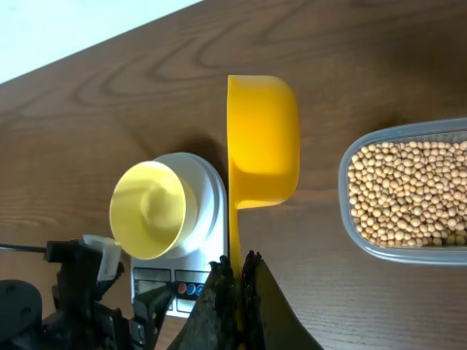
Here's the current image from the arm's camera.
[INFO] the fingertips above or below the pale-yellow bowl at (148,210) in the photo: Below.
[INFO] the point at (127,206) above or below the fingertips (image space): Above.
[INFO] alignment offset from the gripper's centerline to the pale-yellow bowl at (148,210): Left 114 mm / down 154 mm.
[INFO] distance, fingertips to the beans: 266 mm.
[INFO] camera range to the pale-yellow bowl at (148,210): 430 mm.
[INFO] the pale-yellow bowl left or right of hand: Left.
